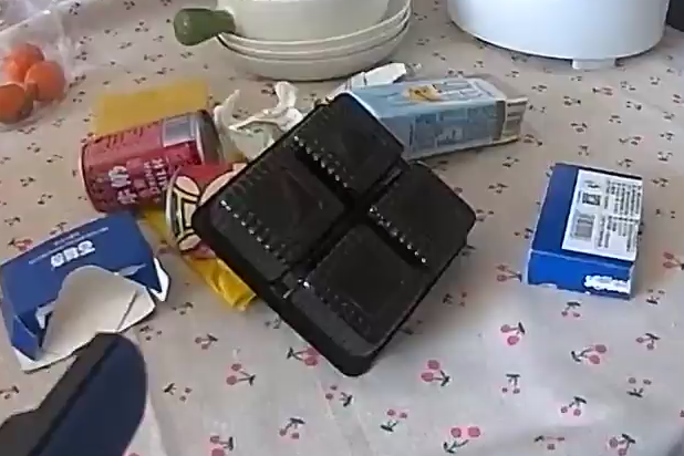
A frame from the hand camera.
Q1. How wide is the blue cardboard box at column 590, row 218 where the fingers would close on it?
A1. 5.7 cm

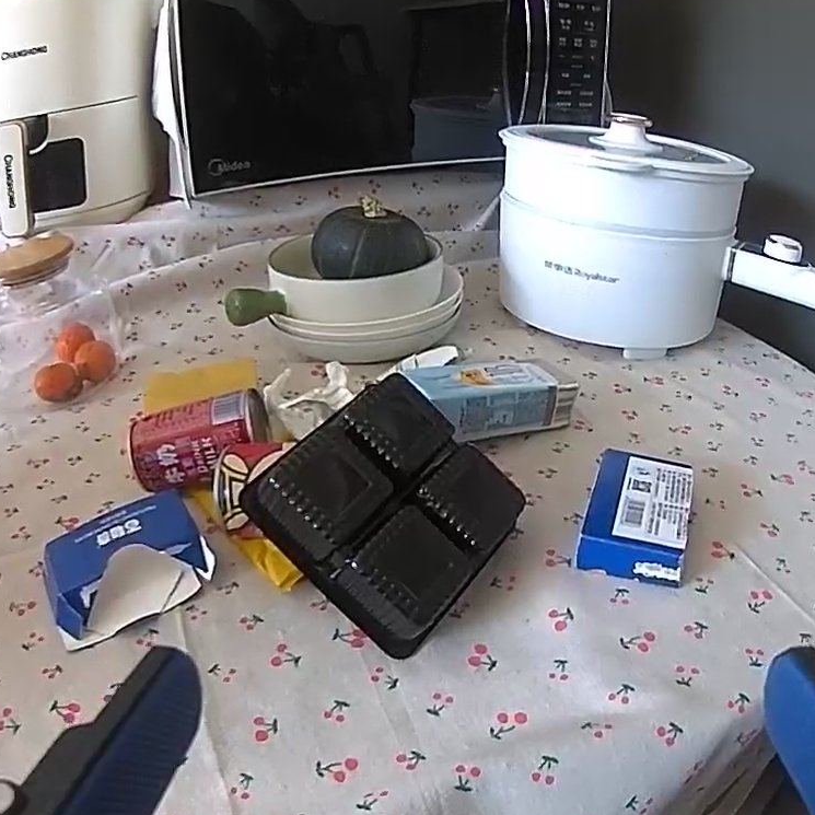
Q2. How wide is the torn blue box at column 640, row 503 where the fingers would close on it?
A2. 5.6 cm

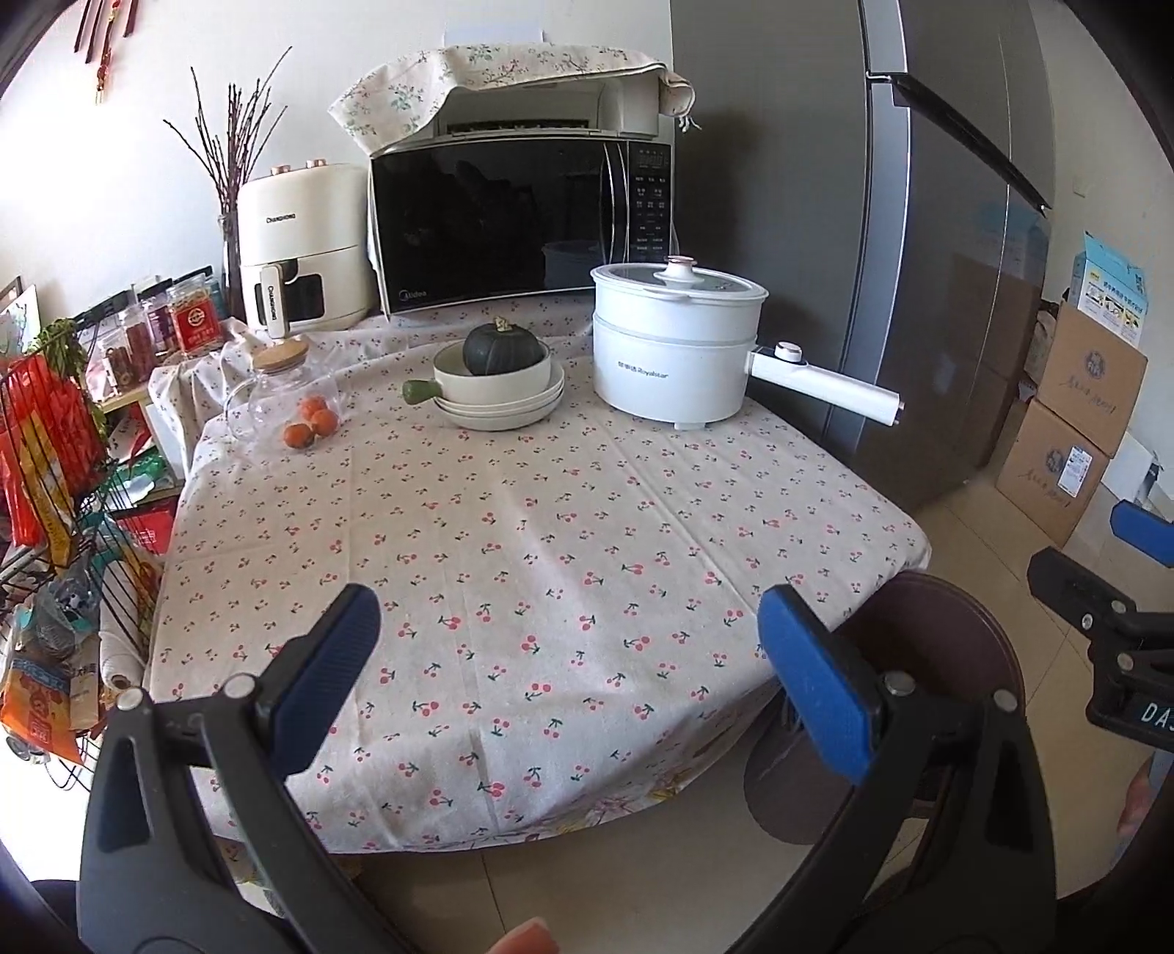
Q3. How wide is the dark squash at column 495, row 349 where the fingers would close on it?
A3. 9.3 cm

